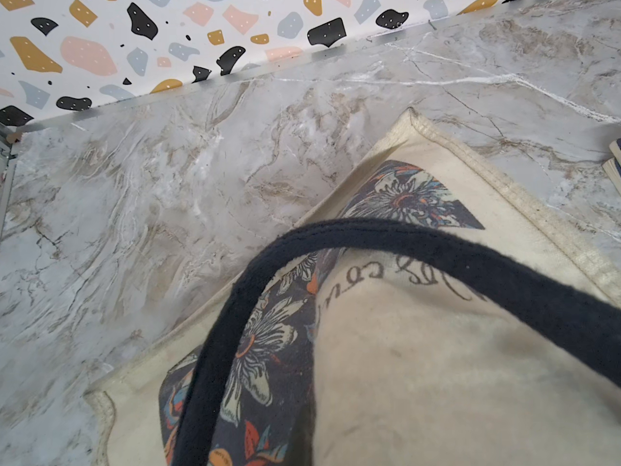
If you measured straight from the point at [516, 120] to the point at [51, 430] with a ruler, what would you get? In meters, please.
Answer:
Roughly 0.602 meters
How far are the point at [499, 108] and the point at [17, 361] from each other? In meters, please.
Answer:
Roughly 0.622 meters
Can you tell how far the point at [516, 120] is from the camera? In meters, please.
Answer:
Roughly 0.390 meters
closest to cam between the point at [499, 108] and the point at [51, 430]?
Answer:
The point at [51, 430]
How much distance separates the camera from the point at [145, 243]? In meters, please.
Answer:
Roughly 0.401 meters
